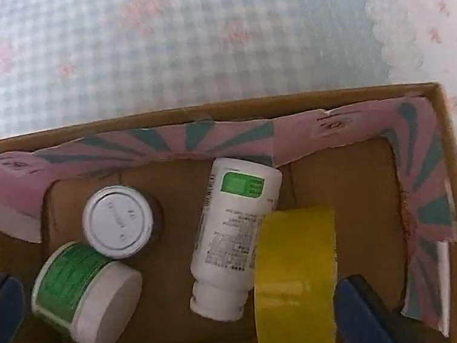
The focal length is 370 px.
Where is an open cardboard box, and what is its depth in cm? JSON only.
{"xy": [454, 183], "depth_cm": 15.3}
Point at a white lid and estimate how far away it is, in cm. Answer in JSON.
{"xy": [117, 221], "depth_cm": 24.9}
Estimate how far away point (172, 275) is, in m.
0.265
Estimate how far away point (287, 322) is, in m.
0.169
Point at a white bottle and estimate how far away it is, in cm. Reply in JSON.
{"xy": [229, 238], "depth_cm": 22.1}
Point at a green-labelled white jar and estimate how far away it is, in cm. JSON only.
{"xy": [85, 296], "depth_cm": 22.4}
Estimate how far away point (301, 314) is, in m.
0.166
